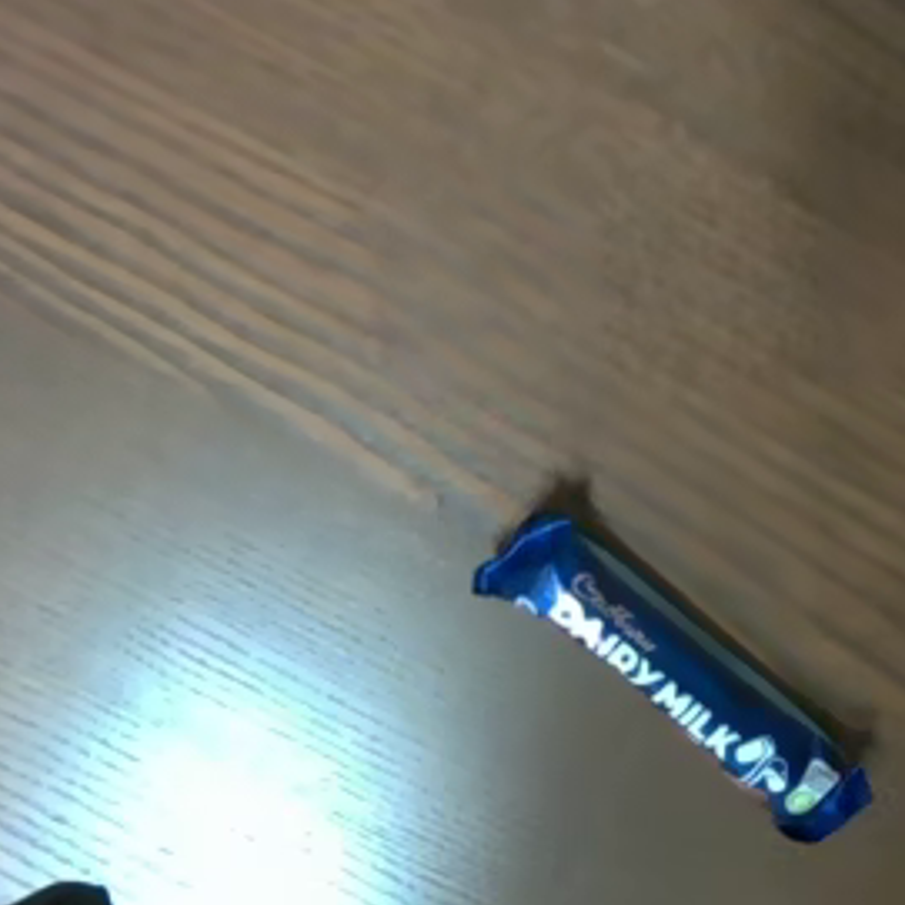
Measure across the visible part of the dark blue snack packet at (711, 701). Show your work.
True size ~ 14.2 cm
Endpoints: (508, 543), (852, 812)
Apparent size = sqrt((852 - 508)**2 + (812 - 543)**2) = 437 px
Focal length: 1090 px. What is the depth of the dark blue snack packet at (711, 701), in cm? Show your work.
Depth = focal length * true size / apparent size = 1090 * 14.2 / 437 = 35.4 cm
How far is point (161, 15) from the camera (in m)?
0.330
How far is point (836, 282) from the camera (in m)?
0.352
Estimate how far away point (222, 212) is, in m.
0.338
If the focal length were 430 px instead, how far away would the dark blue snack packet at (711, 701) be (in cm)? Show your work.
Depth = focal length * true size / apparent size = 430 * 14.2 / 437 = 14.0 cm
